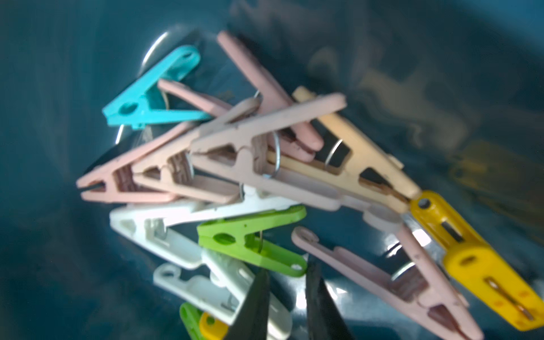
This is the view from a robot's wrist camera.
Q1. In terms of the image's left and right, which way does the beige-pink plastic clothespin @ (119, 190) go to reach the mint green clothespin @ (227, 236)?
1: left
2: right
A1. 2

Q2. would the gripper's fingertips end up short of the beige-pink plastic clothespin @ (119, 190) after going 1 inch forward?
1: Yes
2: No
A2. 2

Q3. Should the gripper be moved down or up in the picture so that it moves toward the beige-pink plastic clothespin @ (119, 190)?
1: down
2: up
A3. 2

